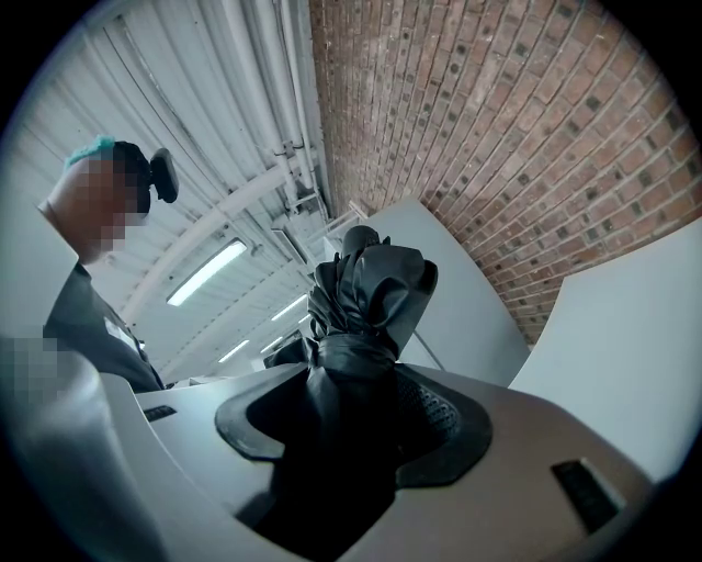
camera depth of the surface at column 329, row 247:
745 mm.
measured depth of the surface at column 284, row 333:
4358 mm.
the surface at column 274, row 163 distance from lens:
1486 mm.
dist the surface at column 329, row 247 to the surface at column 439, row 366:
703 mm.
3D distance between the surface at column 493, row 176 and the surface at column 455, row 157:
178 mm.
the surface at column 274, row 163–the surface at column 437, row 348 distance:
2168 mm.
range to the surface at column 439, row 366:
601 mm.
